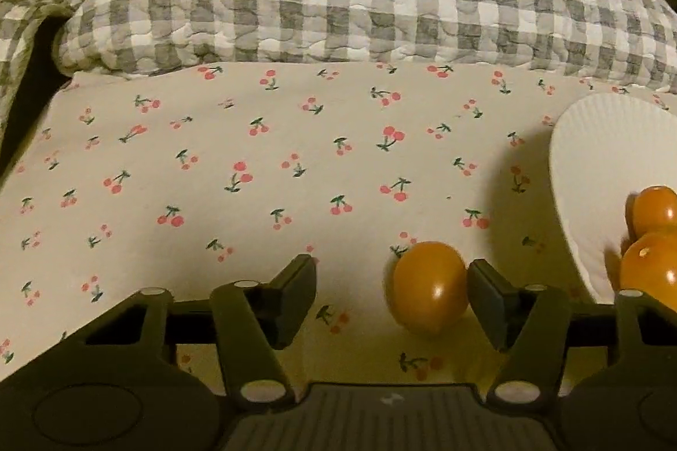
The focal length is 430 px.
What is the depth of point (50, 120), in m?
0.219
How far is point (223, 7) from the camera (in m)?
0.249
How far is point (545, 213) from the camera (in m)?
0.221
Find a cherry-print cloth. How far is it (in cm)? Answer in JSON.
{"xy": [242, 176], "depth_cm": 21.3}
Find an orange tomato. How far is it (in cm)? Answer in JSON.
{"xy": [430, 294], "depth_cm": 15.8}
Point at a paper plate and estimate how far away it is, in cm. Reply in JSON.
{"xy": [624, 152], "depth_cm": 21.4}
